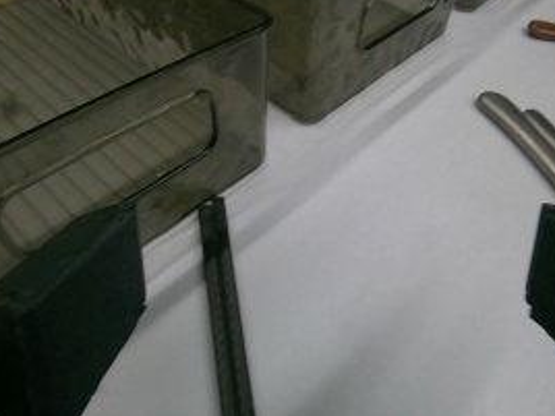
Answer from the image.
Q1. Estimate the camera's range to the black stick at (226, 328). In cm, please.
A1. 17.7 centimeters.

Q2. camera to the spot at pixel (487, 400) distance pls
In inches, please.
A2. 6.3 inches.

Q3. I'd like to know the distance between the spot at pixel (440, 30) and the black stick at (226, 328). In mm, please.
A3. 248 millimeters.

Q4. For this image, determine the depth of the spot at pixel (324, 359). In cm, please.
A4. 17.0 centimeters.

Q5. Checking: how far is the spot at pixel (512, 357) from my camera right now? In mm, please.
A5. 171 millimeters.

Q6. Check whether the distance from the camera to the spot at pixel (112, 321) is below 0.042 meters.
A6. No.

